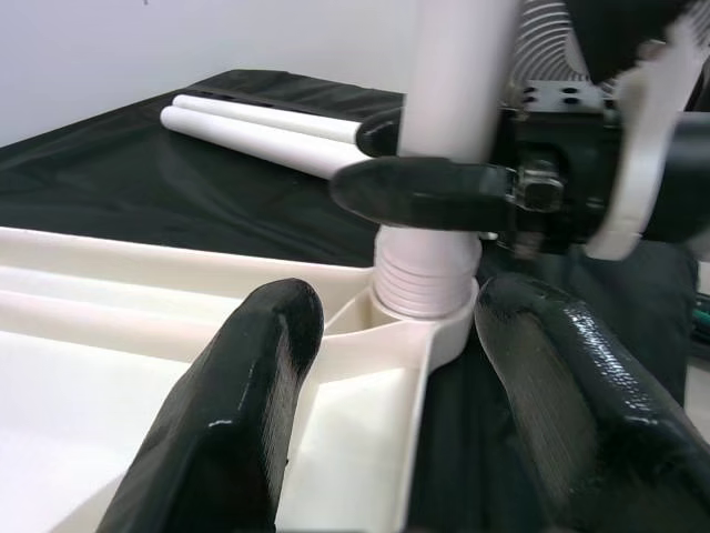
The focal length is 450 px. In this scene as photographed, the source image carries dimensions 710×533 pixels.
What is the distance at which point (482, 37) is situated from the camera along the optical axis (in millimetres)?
144

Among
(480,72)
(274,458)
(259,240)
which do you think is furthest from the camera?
(259,240)

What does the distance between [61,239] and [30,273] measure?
0.029 m

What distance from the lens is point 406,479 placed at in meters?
0.167

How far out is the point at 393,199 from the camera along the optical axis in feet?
0.509

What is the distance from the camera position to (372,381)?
201 mm

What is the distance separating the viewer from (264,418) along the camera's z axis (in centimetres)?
6.2

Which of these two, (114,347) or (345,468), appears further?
(114,347)

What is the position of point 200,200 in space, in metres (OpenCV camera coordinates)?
(-0.127, -0.052, 0.364)

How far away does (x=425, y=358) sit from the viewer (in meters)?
0.201

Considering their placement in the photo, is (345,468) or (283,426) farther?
(345,468)

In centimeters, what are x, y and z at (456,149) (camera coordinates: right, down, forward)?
(3.4, -4.1, 16.0)

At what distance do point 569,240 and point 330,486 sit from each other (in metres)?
0.122

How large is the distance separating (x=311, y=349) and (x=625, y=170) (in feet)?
0.359

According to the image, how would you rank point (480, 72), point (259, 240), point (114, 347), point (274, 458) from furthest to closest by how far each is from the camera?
point (259, 240) → point (114, 347) → point (480, 72) → point (274, 458)

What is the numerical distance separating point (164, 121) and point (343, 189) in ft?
1.292

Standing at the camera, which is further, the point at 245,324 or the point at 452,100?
the point at 452,100

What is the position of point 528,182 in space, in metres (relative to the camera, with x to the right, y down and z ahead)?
(0.052, -0.025, 0.141)

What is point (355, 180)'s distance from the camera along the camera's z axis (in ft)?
0.536

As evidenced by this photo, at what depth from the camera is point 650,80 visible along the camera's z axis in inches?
4.88

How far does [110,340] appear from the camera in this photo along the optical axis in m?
0.231

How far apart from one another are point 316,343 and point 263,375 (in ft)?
0.107

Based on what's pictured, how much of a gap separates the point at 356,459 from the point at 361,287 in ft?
0.303
